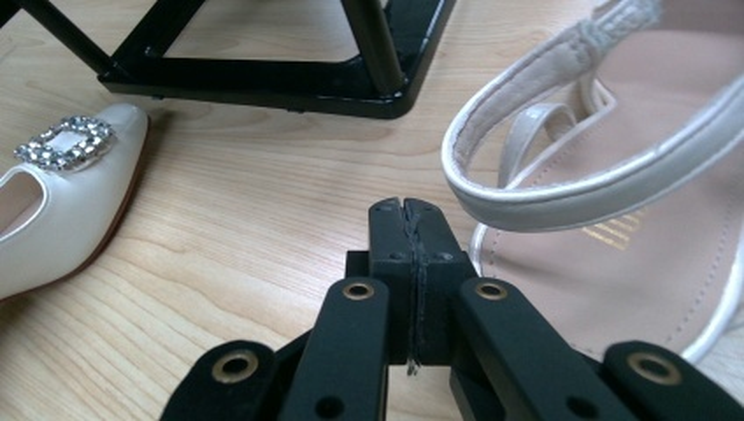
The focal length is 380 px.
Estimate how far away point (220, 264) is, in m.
0.196
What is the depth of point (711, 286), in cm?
12.7
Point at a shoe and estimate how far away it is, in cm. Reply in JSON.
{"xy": [65, 190], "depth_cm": 20.1}
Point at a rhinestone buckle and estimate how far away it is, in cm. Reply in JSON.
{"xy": [34, 153], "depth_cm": 21.1}
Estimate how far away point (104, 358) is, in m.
0.190
